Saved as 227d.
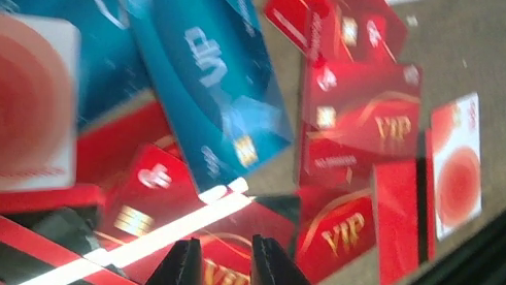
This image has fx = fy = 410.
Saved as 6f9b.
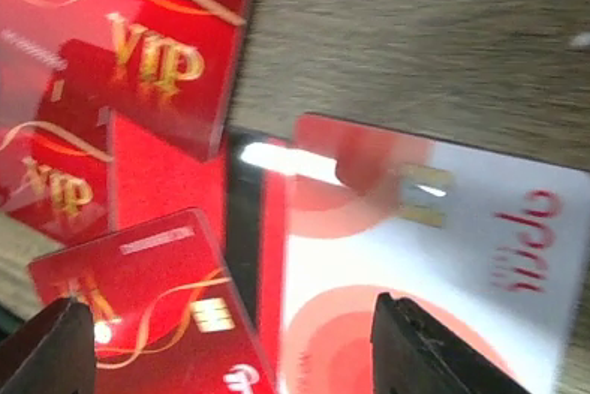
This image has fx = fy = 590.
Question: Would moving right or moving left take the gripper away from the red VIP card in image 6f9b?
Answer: right

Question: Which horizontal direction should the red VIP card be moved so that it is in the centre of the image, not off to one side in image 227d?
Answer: left

